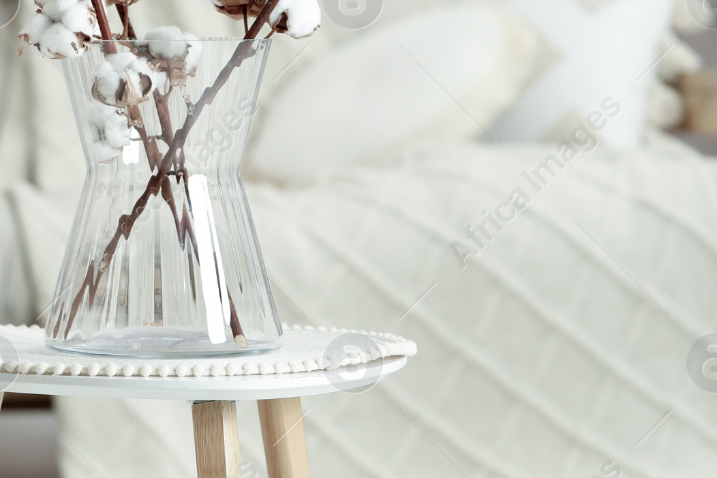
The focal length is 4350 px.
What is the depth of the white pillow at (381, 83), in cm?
462.5
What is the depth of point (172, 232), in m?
3.017
